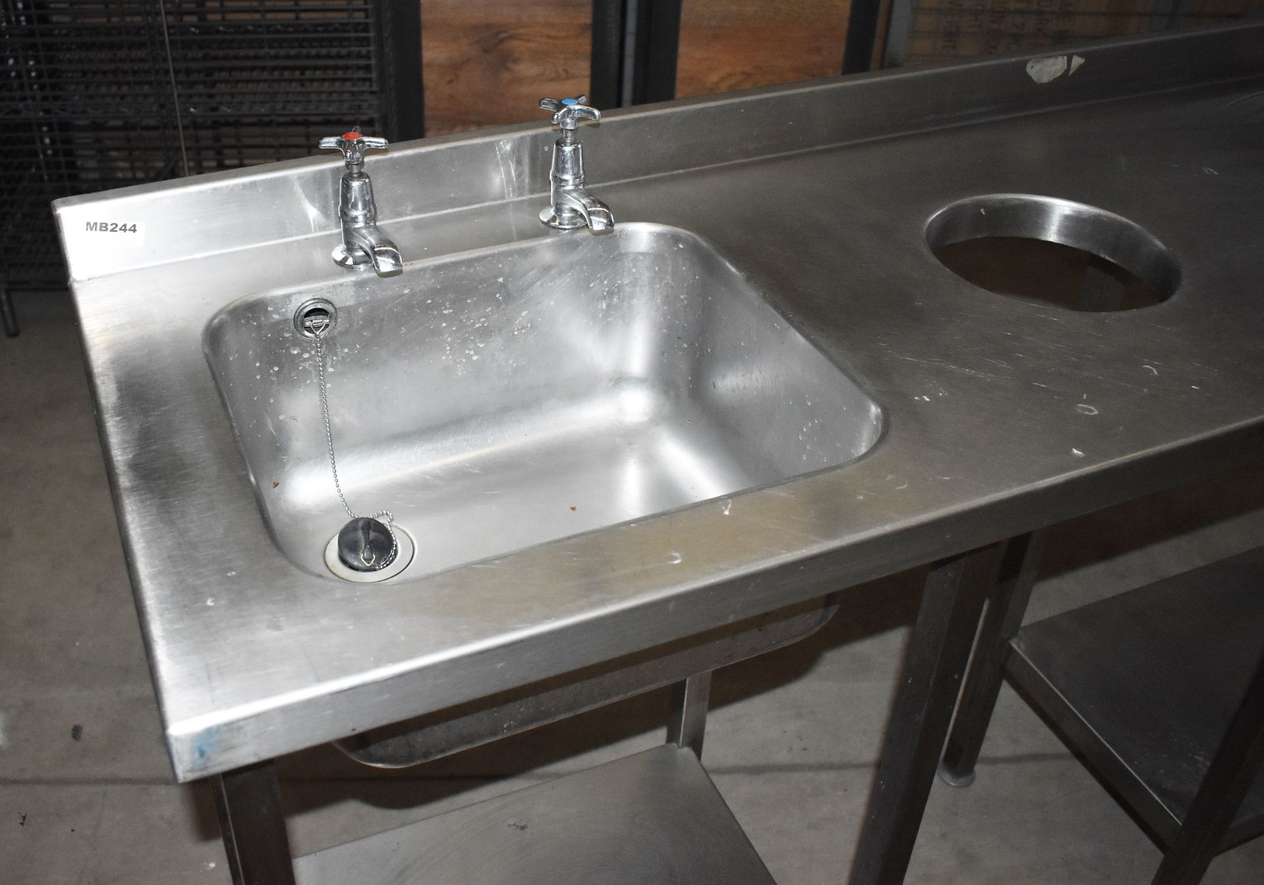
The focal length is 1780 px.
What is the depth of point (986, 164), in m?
1.706
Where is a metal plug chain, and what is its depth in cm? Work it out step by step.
Pixel: (330, 444)
Opposite edges: (310, 325), (383, 568)
Size in the image = √((383 - 310)² + (568 - 325)²) = 254 px
Actual size ≈ 20.8 cm
Depth = focal length · actual size / size in the image = 1780 · 20.8 / 254 = 145.8 cm
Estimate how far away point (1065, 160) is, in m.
1.727
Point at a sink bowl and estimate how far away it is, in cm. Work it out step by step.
Pixel: (527, 396)
Opposite edges: (229, 411), (846, 376)
Size in the image = √((846 - 229)² + (411 - 376)²) = 618 px
Actual size ≈ 53.2 cm
Depth = focal length · actual size / size in the image = 1780 · 53.2 / 618 = 153.2 cm
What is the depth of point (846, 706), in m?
2.154
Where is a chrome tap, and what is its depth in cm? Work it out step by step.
Pixel: (361, 209)
Opposite edges: (347, 133), (379, 273)
Size in the image = √((379 - 347)² + (273 - 133)²) = 144 px
Actual size ≈ 11.9 cm
Depth = focal length · actual size / size in the image = 1780 · 11.9 / 144 = 147.1 cm
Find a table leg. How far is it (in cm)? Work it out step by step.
Pixel: (990, 656)
Opposite edges: (952, 783), (1033, 533)
Size in the image = √((1033 - 952)² + (783 - 533)²) = 263 px
Actual size ≈ 28.1 cm
Depth = focal length · actual size / size in the image = 1780 · 28.1 / 263 = 190.2 cm
